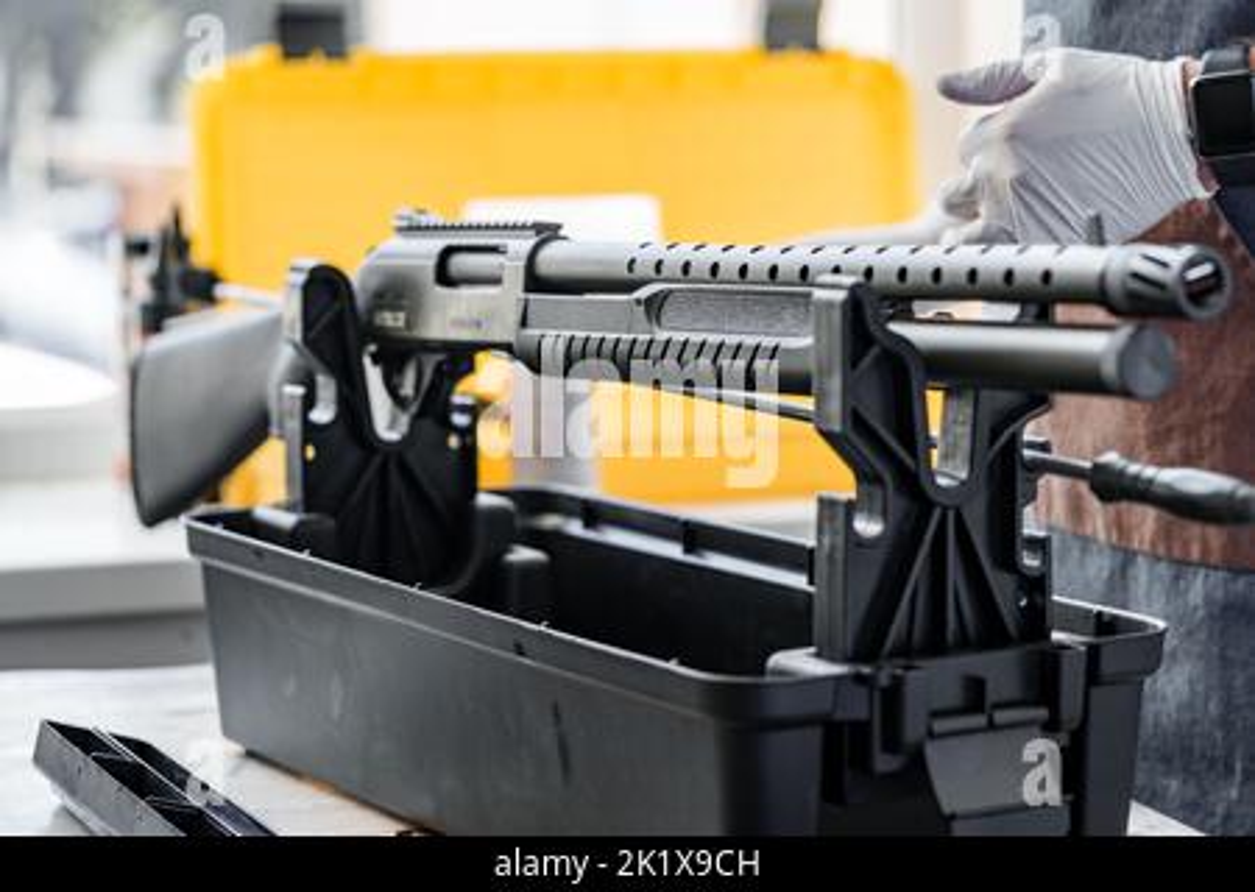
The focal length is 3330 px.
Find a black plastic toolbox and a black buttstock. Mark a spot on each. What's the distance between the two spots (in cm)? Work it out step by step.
Black plastic toolbox: pixel (651, 692), depth: about 158.5 cm
Black buttstock: pixel (199, 408), depth: about 228.7 cm
Gap in the image plane: about 33.8 cm
Depth gap = 228.7 - 158.5 = 70.2 cm
Straight-line distance = sqrt(gap in the image plane^2 + depth gap^2) = sqrt(33.8^2 + 70.2^2) = 77.9 cm
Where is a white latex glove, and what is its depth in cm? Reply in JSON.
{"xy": [1072, 149], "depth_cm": 195.3}
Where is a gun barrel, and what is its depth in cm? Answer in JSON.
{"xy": [891, 268], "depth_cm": 158.1}
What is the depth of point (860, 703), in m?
1.555
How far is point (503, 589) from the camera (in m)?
2.056
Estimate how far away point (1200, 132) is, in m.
1.865
